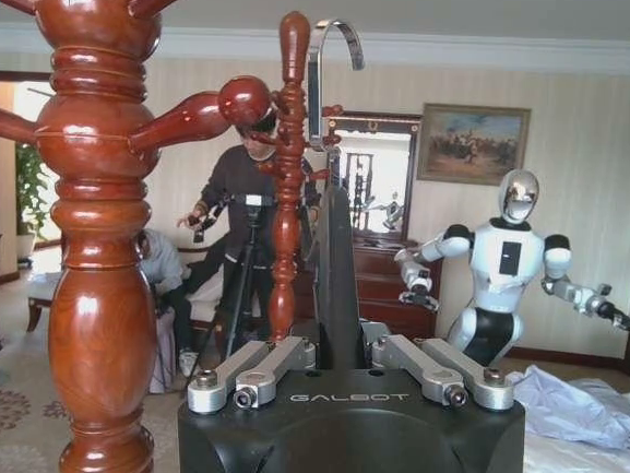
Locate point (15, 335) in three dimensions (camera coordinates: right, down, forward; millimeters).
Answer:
(-2241, 745, 3187)

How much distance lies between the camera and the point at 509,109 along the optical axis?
10.954 feet

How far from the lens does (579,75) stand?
325.5 cm

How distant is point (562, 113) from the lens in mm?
3306

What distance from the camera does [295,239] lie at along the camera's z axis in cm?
125.6

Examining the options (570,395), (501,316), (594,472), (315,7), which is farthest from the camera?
(315,7)

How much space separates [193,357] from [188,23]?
8.527 ft

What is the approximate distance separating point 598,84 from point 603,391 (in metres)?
2.760

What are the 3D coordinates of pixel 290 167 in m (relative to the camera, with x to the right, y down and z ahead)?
(-0.069, -0.198, 1.236)

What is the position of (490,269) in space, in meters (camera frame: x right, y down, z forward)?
(0.747, 0.139, 1.826)

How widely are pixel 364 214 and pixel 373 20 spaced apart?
146.4 centimetres

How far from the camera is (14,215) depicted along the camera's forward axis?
442.6 centimetres

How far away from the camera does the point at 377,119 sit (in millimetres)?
3431

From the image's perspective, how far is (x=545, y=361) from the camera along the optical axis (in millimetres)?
3528

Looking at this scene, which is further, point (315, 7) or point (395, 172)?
point (395, 172)

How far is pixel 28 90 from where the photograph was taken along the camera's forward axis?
12.849 feet

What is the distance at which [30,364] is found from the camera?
9.134 ft

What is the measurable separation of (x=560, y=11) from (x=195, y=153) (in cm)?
288.8

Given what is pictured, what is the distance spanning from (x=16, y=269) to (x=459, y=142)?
15.217ft

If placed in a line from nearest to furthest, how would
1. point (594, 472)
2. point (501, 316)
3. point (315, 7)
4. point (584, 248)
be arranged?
point (594, 472)
point (501, 316)
point (315, 7)
point (584, 248)

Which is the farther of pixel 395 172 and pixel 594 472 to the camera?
pixel 395 172

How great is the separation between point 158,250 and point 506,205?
2.154 m

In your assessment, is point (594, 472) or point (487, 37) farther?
point (487, 37)
